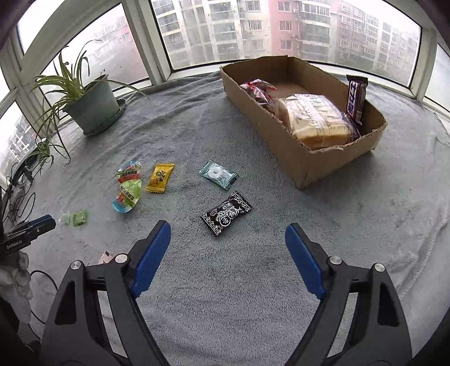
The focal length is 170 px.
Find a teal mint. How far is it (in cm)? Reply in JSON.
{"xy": [218, 174], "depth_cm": 20.9}
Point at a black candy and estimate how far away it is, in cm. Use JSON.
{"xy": [226, 212], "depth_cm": 17.6}
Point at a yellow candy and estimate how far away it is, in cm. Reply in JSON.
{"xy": [159, 178], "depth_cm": 21.5}
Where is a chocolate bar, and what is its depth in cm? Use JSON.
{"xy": [355, 97], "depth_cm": 17.9}
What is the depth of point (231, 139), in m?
0.25
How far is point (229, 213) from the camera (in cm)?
17.5
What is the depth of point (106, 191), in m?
0.23
